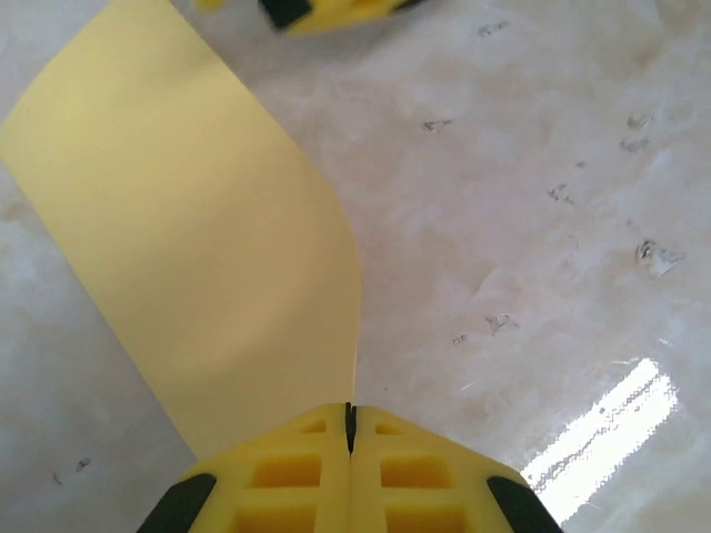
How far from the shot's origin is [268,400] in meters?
0.147

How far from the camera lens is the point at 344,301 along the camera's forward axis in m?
0.154

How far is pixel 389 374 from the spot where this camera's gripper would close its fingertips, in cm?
6.1

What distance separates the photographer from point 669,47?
18.0cm

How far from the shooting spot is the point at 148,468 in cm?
14.9

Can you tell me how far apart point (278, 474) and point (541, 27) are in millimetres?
201

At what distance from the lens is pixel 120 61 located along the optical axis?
0.173 meters

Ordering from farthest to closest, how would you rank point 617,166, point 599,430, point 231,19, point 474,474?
point 231,19, point 617,166, point 599,430, point 474,474

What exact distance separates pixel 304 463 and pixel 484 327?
0.101 meters

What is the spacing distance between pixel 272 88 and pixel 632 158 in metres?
0.147

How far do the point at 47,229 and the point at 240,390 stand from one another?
0.103 meters

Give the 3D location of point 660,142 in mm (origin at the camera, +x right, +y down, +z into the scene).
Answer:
(123, -50, 170)

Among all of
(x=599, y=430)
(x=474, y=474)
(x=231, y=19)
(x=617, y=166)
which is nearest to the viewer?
(x=474, y=474)

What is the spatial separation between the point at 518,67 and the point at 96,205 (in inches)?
7.00

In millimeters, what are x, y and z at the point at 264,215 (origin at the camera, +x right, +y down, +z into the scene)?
(-30, -20, 158)

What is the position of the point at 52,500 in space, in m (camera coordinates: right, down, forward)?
(-0.101, 0.079, 0.148)

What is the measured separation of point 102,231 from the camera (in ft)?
0.536

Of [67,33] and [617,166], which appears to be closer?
[617,166]

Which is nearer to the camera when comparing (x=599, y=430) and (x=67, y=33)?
(x=599, y=430)

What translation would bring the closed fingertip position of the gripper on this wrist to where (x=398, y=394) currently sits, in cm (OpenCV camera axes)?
(1.7, 0.9, 5.8)

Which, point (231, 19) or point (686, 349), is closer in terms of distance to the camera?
point (686, 349)

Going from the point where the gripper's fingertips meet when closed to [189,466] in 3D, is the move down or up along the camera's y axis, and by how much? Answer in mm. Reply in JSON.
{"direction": "down", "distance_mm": 33}

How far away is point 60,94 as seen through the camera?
171 mm

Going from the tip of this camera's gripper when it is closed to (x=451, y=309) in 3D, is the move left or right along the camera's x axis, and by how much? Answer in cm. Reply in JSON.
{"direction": "right", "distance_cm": 3.7}

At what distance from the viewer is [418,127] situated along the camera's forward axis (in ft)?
0.577

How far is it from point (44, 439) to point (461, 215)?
17.1 centimetres

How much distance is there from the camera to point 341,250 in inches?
6.26
